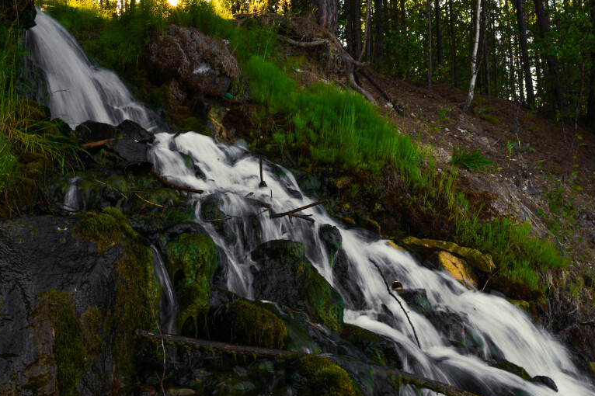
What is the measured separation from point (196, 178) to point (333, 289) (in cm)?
209

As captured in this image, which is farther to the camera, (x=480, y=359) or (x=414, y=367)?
(x=480, y=359)

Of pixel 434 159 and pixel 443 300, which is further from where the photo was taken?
pixel 434 159

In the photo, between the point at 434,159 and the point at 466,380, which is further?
the point at 434,159

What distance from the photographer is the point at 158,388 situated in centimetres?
243

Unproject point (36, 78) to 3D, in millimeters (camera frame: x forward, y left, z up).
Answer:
(5541, 3246, 1481)

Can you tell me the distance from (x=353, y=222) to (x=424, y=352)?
84.7 inches

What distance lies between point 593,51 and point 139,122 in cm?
866

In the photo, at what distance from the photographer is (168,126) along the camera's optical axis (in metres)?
6.49

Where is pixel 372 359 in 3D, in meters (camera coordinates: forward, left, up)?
(3.58, -0.55, -1.20)

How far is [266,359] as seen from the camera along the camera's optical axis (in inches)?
114

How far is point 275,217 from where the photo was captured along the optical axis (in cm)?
490

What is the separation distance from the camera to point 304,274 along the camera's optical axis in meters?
4.00

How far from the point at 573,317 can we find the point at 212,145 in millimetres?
4871

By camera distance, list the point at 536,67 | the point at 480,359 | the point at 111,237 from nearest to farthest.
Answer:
the point at 111,237 < the point at 480,359 < the point at 536,67

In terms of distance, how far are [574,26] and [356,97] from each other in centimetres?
450

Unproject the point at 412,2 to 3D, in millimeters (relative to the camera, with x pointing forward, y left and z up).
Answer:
(25491, -6050, 10394)

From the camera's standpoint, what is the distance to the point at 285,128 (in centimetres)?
707

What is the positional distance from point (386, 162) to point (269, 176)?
1848mm

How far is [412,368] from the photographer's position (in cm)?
375

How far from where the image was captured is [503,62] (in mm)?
29287

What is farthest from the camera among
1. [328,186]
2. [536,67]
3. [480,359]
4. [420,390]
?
[536,67]

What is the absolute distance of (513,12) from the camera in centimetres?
2283
